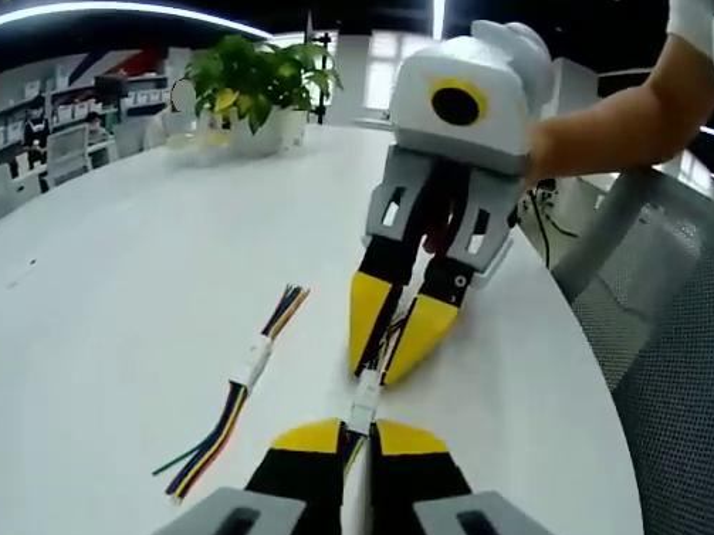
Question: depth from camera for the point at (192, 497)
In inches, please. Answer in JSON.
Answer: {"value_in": 3.4}

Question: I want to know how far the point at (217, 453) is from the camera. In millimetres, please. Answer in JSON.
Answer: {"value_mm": 107}

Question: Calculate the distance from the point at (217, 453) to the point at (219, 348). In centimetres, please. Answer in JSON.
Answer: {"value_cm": 7.0}

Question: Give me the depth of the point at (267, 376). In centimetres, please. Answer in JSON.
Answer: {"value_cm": 15.2}

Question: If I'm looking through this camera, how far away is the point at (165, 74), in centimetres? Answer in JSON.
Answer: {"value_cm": 431.4}

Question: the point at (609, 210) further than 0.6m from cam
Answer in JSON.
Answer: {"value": false}

